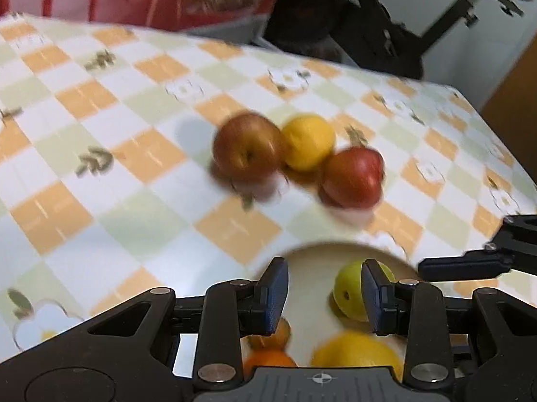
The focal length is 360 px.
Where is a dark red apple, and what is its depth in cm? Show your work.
Position in the image: (352, 174)
Endpoints: (321, 175), (383, 178)
Apparent size = √((383 - 321)² + (178 - 175)²) = 62 px
Actual size ≈ 5.7 cm
Depth = focal length · actual size / apparent size = 360 · 5.7 / 62 = 33.1 cm
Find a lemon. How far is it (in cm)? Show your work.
Position in the image: (309, 137)
Endpoints: (306, 114), (312, 169)
Apparent size = √((312 - 306)² + (169 - 114)²) = 55 px
Actual size ≈ 5.3 cm
Depth = focal length · actual size / apparent size = 360 · 5.3 / 55 = 34.7 cm
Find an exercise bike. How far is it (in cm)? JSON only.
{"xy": [315, 9], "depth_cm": 133.9}
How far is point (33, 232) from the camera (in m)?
0.205
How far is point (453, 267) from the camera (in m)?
0.212
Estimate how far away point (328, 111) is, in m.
0.463
